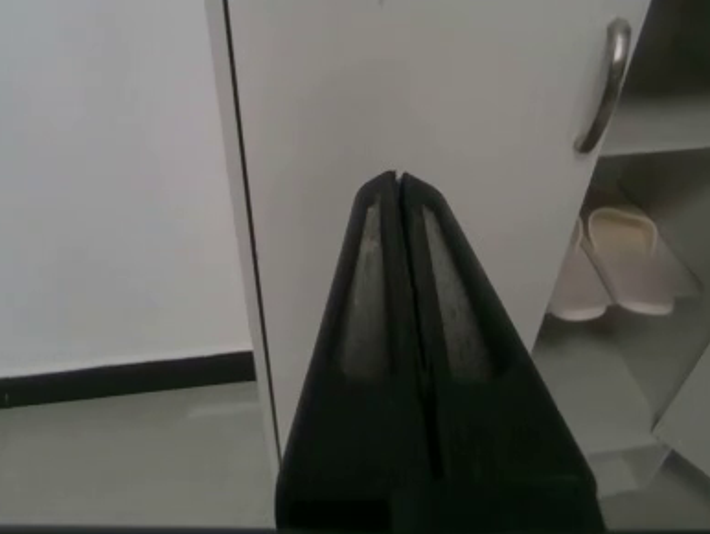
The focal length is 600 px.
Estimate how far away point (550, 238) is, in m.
0.44
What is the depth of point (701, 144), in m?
0.51
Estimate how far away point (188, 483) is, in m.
0.82
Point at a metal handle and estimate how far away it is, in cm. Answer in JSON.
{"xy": [618, 30], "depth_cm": 32.8}
